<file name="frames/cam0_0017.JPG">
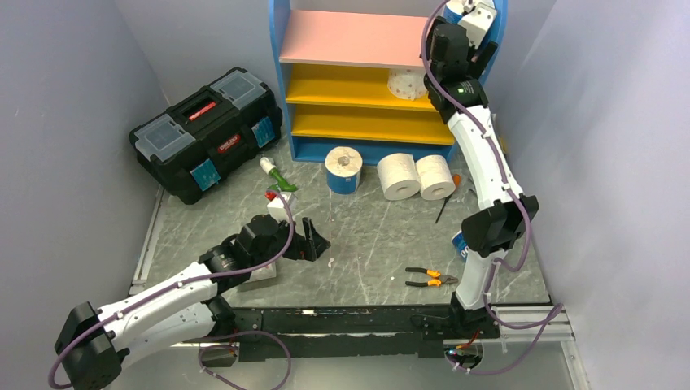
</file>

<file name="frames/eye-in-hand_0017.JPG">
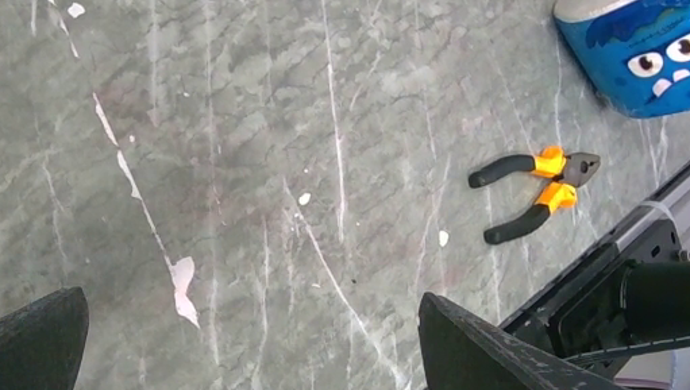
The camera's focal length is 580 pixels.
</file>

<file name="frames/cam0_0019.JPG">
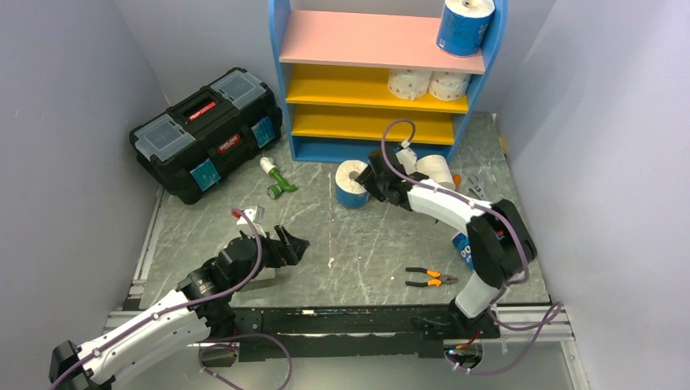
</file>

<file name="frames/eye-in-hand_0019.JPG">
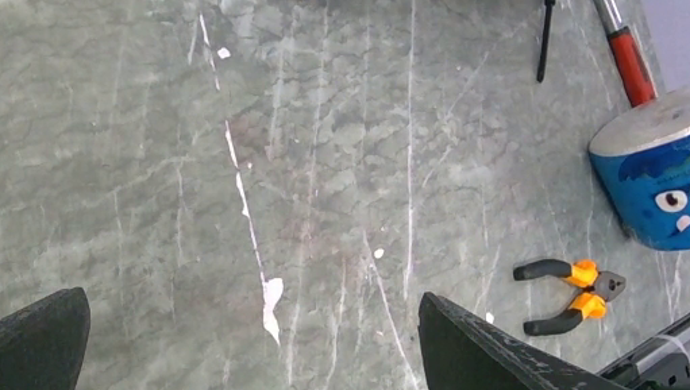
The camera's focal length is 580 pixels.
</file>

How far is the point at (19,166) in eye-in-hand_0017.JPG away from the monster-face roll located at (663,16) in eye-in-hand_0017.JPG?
Approx. 409 mm.
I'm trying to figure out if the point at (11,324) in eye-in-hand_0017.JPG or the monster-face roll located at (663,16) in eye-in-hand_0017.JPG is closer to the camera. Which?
The point at (11,324) in eye-in-hand_0017.JPG.
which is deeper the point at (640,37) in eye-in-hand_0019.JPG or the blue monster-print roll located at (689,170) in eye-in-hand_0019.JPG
The point at (640,37) in eye-in-hand_0019.JPG.
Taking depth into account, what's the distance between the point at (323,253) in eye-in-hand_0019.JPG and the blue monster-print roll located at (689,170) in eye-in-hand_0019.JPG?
Approx. 325 mm.
